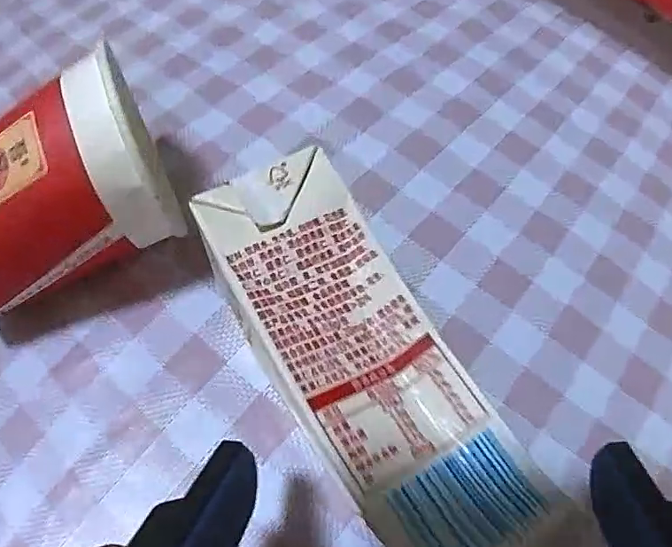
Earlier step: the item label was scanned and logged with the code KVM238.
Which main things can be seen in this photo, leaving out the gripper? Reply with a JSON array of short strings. ["carton", "paper cup", "tablecloth"]
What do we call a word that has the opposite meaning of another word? A word with the opposite meaning of another is called an antonym.
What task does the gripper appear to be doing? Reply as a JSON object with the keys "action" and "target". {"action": "reaching to grasp", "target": "carton with a blue barcode"}
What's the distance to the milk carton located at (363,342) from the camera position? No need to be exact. 114 millimeters.
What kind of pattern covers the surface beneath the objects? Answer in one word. Checkered
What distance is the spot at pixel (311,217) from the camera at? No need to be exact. 128 millimeters.
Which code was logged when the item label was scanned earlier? The code logged for the item label was KVM238.
